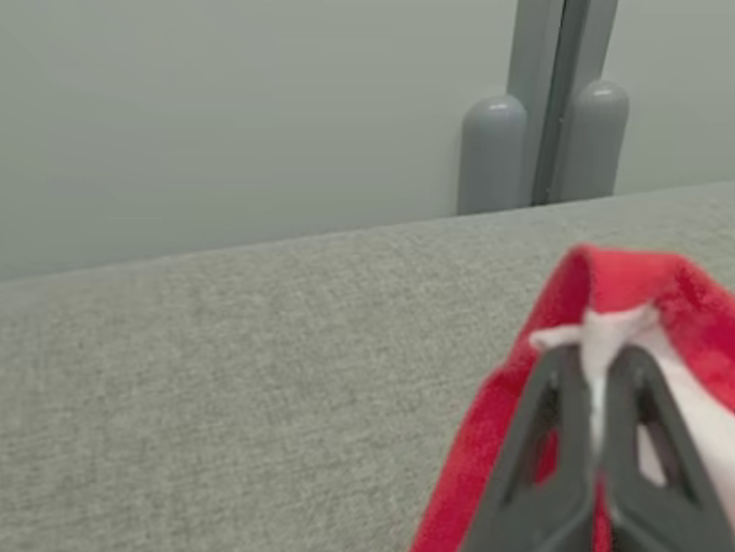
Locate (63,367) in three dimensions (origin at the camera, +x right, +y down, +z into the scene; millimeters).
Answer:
(-60, 19, 201)

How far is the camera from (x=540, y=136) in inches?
22.25

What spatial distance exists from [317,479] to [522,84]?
406 millimetres

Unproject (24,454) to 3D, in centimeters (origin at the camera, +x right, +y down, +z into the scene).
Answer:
(-6.1, 3.3, 18.2)

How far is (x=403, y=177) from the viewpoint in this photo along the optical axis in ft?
1.814

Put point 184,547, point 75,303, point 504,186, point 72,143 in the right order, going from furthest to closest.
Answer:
point 504,186 > point 72,143 > point 75,303 > point 184,547

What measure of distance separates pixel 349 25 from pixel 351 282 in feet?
0.942

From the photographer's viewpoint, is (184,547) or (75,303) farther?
(75,303)

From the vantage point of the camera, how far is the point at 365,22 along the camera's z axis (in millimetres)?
480

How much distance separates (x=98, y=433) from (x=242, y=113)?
0.335 meters

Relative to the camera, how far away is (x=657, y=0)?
20.37 inches

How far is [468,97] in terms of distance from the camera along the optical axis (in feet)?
1.729

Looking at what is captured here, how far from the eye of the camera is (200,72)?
47.8cm

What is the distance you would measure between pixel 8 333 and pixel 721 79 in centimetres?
49.7

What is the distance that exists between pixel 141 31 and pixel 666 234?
0.305 meters

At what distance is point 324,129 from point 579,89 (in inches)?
6.33

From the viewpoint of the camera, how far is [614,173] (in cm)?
59.5

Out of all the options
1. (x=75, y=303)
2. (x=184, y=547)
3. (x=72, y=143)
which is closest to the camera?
(x=184, y=547)

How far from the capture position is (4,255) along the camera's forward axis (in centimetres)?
52.2

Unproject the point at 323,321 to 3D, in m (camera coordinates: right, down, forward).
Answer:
(-0.009, 0.010, 0.211)

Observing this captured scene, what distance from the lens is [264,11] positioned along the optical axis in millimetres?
464
